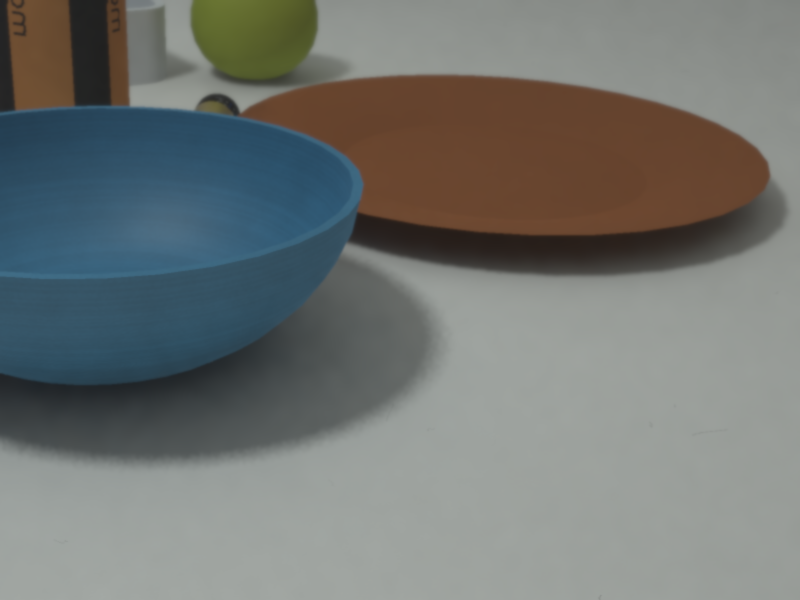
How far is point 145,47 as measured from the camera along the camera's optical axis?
2.154 ft

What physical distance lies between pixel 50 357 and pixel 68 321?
0.017 metres

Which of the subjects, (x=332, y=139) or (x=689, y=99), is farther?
(x=689, y=99)

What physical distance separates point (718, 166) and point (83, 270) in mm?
275

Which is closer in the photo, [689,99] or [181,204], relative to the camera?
[181,204]

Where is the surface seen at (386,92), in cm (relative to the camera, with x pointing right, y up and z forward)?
(-0.7, 10.4, 62.1)

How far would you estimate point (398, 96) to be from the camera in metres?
0.620

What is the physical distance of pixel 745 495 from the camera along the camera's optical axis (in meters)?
0.319

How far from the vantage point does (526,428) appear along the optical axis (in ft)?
1.131

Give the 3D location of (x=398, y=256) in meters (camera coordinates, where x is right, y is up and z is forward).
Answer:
(-0.001, 0.016, 0.457)

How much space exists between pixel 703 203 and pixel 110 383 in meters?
0.252

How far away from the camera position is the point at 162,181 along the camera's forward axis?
43.6 cm

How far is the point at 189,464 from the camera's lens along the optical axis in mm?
319

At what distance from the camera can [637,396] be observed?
36.5cm

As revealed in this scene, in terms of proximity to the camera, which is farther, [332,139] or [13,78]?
[332,139]

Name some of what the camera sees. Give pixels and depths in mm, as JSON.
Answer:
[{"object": "bowl", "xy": [156, 219], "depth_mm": 432}]

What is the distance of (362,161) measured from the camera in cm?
54.6

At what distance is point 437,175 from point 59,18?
166 millimetres
